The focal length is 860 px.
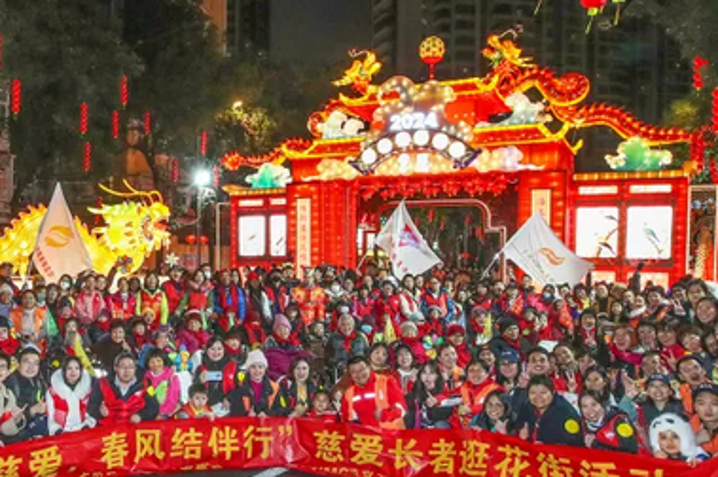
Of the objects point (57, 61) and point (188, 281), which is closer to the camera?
point (188, 281)

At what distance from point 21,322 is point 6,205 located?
75.4 ft

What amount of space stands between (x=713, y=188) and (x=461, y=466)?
1676cm

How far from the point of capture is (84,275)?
1255 centimetres

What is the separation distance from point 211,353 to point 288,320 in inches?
140

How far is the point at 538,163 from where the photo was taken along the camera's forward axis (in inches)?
885

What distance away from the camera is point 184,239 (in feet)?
131

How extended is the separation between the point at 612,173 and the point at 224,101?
14.9 m

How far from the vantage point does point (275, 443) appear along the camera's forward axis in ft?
26.4

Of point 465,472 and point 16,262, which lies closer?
point 465,472

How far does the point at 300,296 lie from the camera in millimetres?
14994

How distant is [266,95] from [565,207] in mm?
16019

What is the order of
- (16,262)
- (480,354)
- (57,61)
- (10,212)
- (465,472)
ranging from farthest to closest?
(10,212) → (57,61) → (16,262) → (480,354) → (465,472)

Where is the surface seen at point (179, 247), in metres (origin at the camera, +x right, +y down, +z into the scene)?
(-8.59, 0.40, 39.93)

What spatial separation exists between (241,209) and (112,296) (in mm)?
14452

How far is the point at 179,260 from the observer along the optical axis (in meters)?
36.8

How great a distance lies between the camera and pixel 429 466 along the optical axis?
7448 millimetres

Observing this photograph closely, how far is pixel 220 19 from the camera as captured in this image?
52.1m

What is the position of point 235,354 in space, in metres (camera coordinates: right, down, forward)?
(-1.33, 1.25, 9.10)

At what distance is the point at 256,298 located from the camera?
13.8 metres

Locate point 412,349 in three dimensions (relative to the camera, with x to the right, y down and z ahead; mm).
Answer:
(548, 1214, 9567)

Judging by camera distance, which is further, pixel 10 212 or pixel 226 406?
pixel 10 212

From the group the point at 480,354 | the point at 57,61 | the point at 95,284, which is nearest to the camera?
the point at 480,354
